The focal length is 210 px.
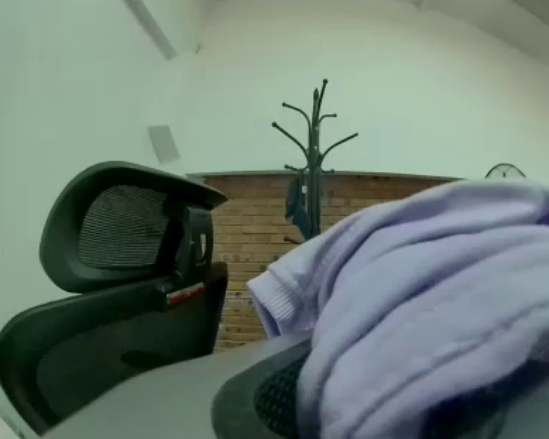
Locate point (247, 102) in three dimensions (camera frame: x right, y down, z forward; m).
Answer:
(-0.193, -0.709, 1.267)

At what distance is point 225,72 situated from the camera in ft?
4.30

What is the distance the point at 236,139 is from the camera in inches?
49.77

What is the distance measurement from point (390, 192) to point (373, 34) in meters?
1.19

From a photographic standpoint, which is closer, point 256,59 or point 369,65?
point 369,65

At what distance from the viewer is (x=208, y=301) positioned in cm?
50.1

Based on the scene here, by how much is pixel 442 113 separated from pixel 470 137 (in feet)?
0.88

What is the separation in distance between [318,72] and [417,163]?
85.5 centimetres

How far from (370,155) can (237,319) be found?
1312 mm

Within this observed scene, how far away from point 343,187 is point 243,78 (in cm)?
95.5

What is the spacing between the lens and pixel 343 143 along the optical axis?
3.780 feet

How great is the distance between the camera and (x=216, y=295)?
0.54 m

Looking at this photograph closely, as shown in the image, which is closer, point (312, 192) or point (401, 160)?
point (312, 192)

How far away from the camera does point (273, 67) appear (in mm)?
1258

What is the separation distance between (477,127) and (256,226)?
5.525 ft

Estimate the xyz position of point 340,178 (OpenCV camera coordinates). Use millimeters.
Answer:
(406, -264, 1286)

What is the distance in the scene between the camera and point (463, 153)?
99.7 cm

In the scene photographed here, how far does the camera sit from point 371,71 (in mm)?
1141

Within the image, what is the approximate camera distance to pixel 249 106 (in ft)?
4.14

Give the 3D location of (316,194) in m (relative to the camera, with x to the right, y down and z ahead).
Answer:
(0.173, -0.108, 0.884)
